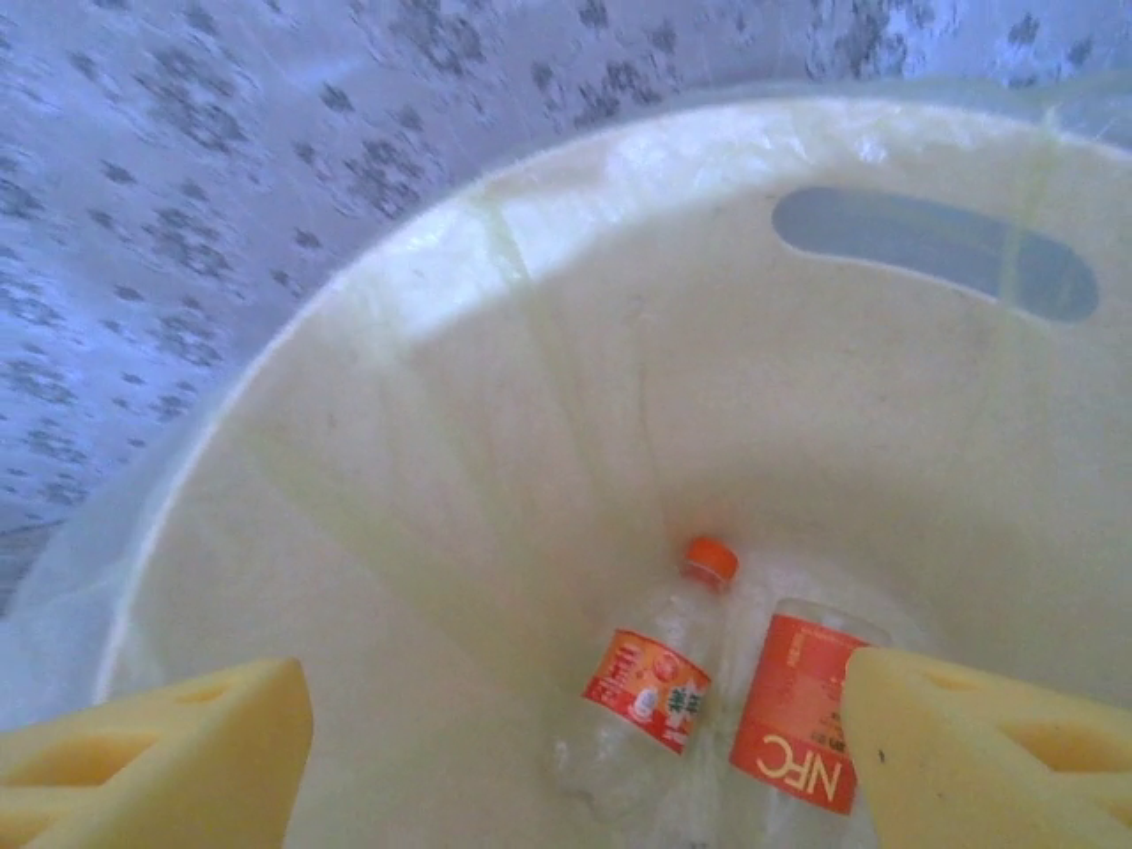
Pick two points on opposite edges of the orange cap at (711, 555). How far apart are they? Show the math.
Actual size ≈ 3.0 cm
Endpoints: (691, 545), (736, 568)
Apparent size = √((736 - 691)² + (568 - 545)²) = 51 px
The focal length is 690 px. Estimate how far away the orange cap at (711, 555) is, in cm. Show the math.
Distance = focal length × actual size / apparent size = 690 × 3.0 / 51 = 40.6 cm
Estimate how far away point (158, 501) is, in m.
0.172
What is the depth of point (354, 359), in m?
0.205
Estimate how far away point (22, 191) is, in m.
0.328
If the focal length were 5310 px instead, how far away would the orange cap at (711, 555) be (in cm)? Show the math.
Distance = focal length × actual size / apparent size = 5310 × 3.0 / 51 = 312.4 cm
